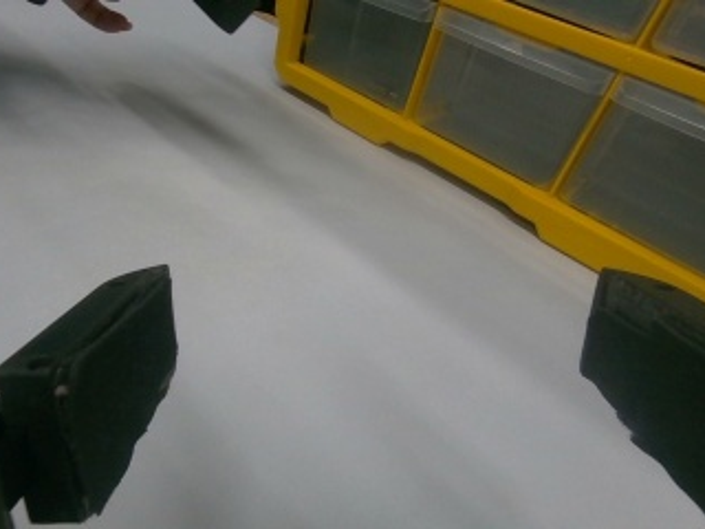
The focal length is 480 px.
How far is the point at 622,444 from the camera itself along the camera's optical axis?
201mm

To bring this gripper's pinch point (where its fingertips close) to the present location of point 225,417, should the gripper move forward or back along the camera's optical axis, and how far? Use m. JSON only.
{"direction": "forward", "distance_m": 0.053}

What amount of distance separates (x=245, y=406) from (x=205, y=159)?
18.2cm

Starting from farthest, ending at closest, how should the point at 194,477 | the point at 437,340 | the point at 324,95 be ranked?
the point at 324,95
the point at 437,340
the point at 194,477

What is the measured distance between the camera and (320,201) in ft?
0.961

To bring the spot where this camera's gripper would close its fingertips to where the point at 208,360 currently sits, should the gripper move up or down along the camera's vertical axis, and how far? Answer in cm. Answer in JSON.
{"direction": "down", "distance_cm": 3.1}

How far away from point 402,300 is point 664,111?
0.562 ft

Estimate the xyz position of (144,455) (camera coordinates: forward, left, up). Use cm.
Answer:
(14.9, 6.6, -6.1)

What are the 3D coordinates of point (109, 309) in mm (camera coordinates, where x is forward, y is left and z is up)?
(71, 37, -7)

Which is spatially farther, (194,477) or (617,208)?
(617,208)

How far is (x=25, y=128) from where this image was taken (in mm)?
277

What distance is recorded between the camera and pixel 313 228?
0.882 feet

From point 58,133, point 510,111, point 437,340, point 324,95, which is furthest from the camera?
point 324,95

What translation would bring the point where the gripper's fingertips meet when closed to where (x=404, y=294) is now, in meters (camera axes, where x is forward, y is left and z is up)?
(0.130, -0.022, -0.009)

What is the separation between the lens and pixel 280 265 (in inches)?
9.29

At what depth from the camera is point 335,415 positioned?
7.00 inches

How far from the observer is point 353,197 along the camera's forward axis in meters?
0.306

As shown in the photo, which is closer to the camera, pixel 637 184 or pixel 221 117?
pixel 637 184

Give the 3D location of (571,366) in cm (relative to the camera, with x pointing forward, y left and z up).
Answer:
(23.1, -10.4, -4.9)

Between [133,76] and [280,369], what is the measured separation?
11.91 inches

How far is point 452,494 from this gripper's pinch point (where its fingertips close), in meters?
0.094

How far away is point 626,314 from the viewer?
85 millimetres

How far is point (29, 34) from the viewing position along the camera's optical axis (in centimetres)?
39.0

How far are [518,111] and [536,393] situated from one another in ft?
0.610

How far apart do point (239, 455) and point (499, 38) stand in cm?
27.7

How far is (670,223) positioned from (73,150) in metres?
0.346

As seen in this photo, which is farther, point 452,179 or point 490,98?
point 452,179
